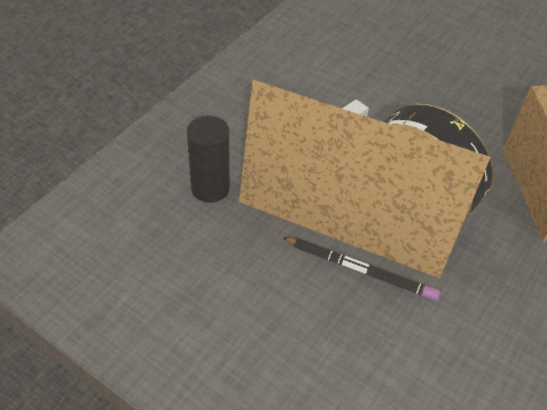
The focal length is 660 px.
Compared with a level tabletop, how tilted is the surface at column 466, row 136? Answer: roughly 25 deg
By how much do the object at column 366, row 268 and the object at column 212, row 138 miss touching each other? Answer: roughly 2.3 inches
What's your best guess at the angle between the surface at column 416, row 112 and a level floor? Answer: roughly 25 deg
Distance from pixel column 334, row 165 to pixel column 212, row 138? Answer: roughly 3.3 inches
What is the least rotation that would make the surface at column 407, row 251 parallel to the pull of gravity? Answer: roughly 11 deg
